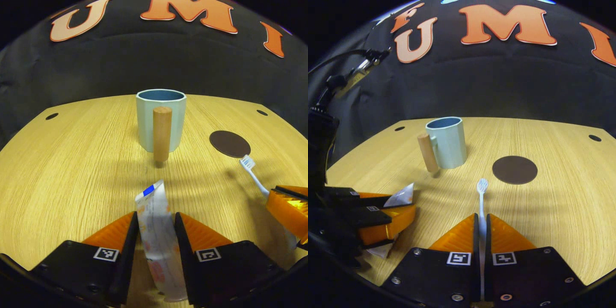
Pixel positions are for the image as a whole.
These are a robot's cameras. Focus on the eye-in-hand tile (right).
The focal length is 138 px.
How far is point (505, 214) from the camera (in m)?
0.187
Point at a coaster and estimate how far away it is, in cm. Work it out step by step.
Position in the image: (515, 169)
Edges: (492, 170), (537, 170)
Apparent size = 537 - 492 = 45 px
True size ≈ 9.2 cm
Depth = focal length * true size / apparent size = 138 * 9.2 / 45 = 28.2 cm
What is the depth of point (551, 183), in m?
0.228
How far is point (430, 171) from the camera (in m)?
0.251
